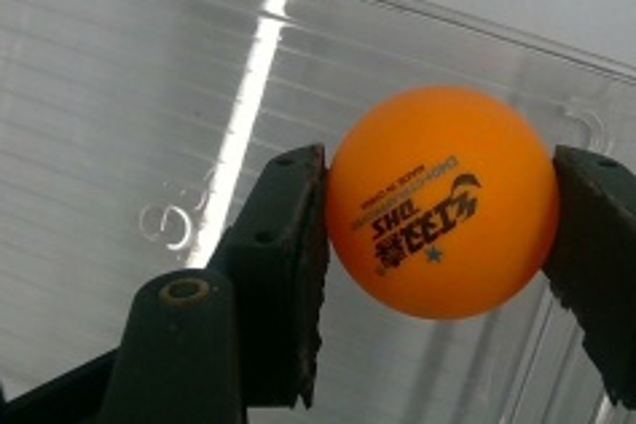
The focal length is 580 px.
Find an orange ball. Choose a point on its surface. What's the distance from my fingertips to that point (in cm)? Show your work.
Where the fingertips would meet: pixel (438, 194), depth ≈ 11.4 cm
Orange ball: pixel (441, 191), depth ≈ 7.7 cm
Forward = object depth - fingertip depth = 7.7 - 11.4 = -3.7 cm
Right of the fingertips ≈ -0.3 cm
Down from the fingertips ≈ -0.3 cm
Straight-line distance = √(forward² + right² + down²) = √((-3.7)² + (-0.3)² + (-0.3)²) = 3.7 cm
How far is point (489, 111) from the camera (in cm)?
8.7
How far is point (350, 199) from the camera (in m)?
0.084
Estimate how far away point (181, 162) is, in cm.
19.9
